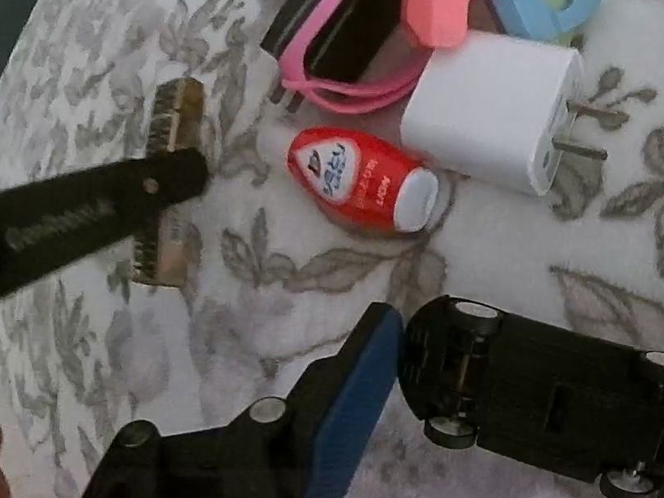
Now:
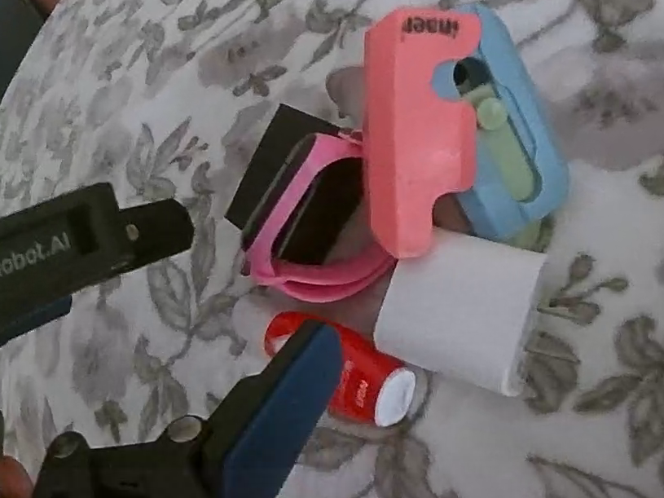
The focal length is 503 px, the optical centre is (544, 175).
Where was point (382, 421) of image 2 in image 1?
[401, 225]
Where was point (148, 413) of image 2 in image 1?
hidden
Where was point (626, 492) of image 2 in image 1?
[651, 308]
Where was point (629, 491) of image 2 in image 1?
[654, 307]
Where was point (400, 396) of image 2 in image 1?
[421, 201]
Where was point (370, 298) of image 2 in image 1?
[399, 106]
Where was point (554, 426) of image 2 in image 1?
[578, 234]
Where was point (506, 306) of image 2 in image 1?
[536, 89]
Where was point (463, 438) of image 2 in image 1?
[482, 248]
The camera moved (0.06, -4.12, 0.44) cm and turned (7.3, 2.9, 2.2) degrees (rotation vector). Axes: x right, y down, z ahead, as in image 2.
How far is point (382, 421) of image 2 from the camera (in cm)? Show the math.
Same point in image 1: (401, 225)
Lens distortion: too large to triangulate
Depth by eye: about 13.5 cm
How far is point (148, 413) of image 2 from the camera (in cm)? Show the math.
Same point in image 1: hidden, so can't triangulate
Depth by eye: about 15.8 cm
